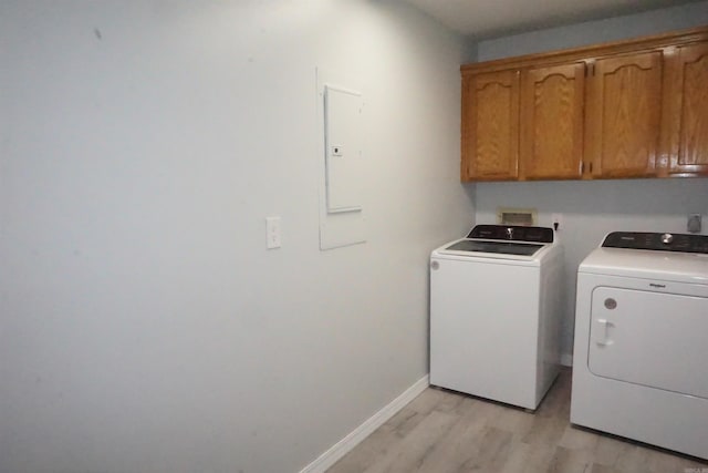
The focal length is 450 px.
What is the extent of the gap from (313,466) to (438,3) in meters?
2.54

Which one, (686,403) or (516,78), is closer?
(686,403)

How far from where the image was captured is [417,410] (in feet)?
8.94

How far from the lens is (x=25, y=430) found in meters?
1.16

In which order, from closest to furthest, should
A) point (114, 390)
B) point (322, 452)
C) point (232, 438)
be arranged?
point (114, 390)
point (232, 438)
point (322, 452)

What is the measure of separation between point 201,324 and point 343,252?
834mm

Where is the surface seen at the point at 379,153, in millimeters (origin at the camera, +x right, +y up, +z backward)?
(139, 445, -2438)

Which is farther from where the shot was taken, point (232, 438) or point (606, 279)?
point (606, 279)

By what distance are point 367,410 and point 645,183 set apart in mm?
2283

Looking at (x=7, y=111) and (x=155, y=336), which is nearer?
(x=7, y=111)

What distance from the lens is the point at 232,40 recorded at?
161 cm

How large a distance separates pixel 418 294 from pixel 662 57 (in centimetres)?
194

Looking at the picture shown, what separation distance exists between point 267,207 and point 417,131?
133cm

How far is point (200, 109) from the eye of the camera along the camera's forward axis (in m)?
1.52

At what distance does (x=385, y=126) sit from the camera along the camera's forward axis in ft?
8.10

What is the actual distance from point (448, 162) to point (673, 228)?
4.85ft

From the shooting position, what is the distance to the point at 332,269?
2154mm

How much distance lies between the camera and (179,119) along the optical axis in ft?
4.79

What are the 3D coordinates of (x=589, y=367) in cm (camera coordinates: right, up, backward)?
(125, -69, -241)

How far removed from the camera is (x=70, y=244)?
1.21 metres

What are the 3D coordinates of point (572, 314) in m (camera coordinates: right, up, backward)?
(1.57, -0.56, -3.27)

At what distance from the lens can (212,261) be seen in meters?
1.59

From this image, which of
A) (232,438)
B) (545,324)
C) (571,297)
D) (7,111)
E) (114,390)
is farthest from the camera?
(571,297)
